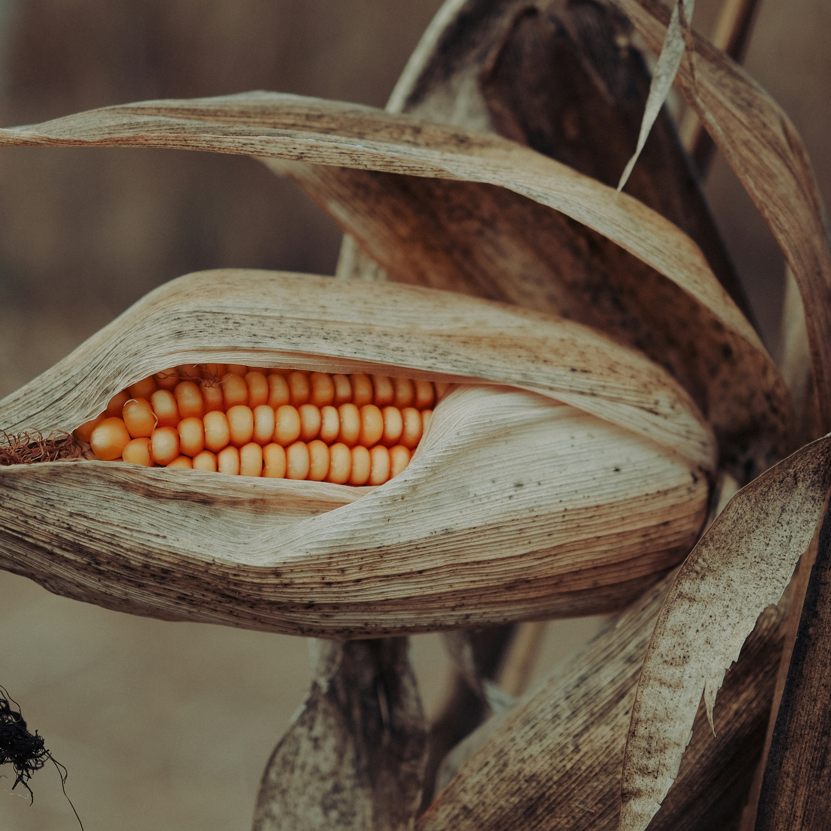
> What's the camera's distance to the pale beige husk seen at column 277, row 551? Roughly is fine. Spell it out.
twenty-two centimetres
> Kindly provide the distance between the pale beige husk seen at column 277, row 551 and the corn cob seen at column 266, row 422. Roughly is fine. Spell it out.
three centimetres
